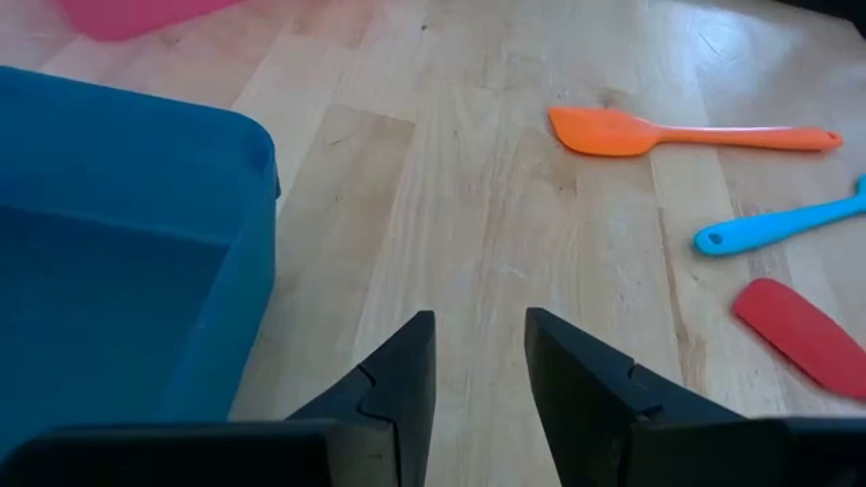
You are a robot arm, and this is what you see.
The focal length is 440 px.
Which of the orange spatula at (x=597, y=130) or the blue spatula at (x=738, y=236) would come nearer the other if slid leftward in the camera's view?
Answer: the blue spatula
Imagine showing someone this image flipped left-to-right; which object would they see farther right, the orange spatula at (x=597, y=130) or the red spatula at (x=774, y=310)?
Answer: the orange spatula
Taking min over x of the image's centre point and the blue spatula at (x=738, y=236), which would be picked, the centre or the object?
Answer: the centre
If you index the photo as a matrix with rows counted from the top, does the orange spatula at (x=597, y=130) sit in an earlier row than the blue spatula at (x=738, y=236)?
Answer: yes
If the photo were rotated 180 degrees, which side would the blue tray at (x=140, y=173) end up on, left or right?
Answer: right
